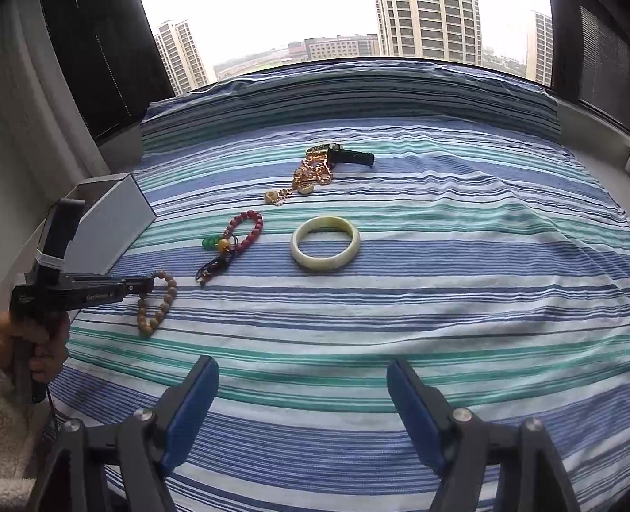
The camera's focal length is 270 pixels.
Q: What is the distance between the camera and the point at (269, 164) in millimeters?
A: About 471 millimeters.
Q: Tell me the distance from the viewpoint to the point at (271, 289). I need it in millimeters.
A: About 276 millimeters.
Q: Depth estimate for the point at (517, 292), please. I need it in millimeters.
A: About 225 millimeters.
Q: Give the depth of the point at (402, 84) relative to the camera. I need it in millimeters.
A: About 523 millimeters.
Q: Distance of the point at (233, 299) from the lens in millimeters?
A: About 275 millimeters.
